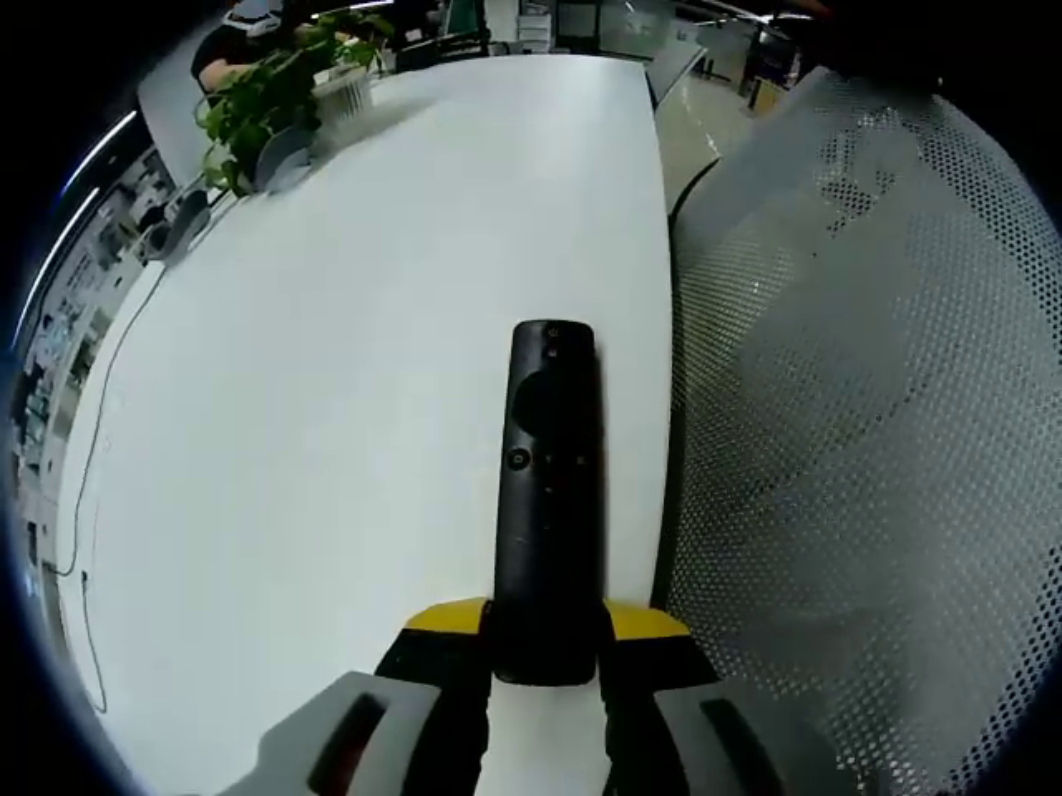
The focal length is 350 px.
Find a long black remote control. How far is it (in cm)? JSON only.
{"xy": [543, 617], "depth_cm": 10.2}
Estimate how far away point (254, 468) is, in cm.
14.5
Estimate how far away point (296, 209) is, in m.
0.252
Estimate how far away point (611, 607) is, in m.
0.097
